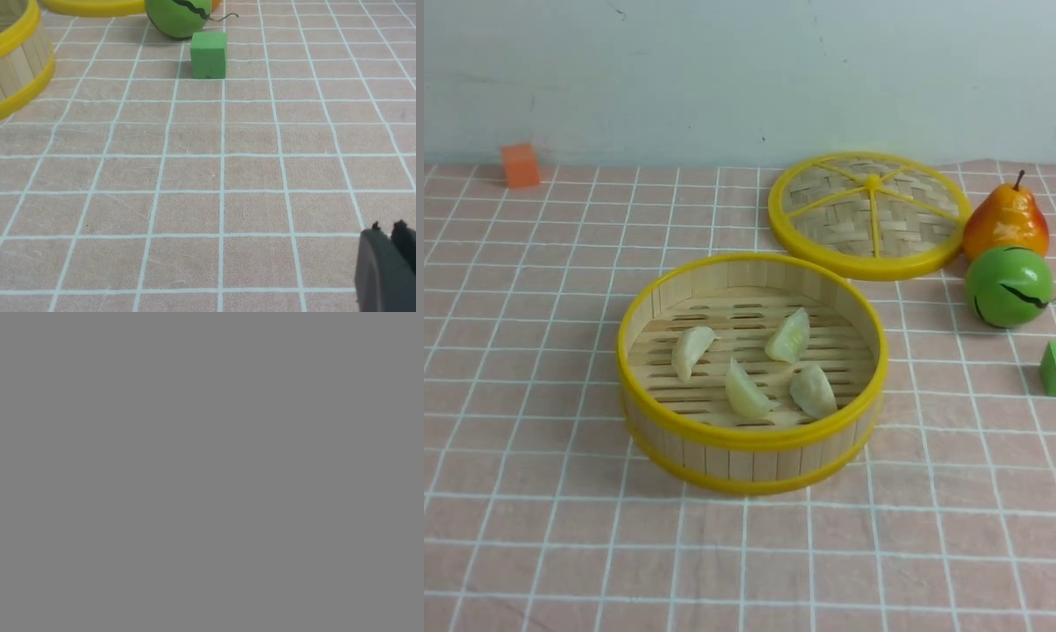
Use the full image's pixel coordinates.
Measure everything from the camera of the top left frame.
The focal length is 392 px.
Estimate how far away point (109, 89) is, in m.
0.389
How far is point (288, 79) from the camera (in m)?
0.404
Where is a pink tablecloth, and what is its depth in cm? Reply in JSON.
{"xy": [249, 173], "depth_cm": 30.5}
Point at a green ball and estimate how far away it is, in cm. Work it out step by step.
Location: (177, 17)
Edge pixels: (150, 19), (208, 19)
Span in pixels = 208 - 150 = 58 px
Actual span ≈ 6.5 cm
Depth = focal length × actual span / span in pixels = 392 × 6.5 / 58 = 43.9 cm
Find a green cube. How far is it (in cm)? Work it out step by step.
Location: (208, 55)
Edge pixels: (208, 32), (208, 78)
Span in pixels = 78 - 32 = 46 px
Actual span ≈ 4.6 cm
Depth = focal length × actual span / span in pixels = 392 × 4.6 / 46 = 39.2 cm
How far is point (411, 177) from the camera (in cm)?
30.1
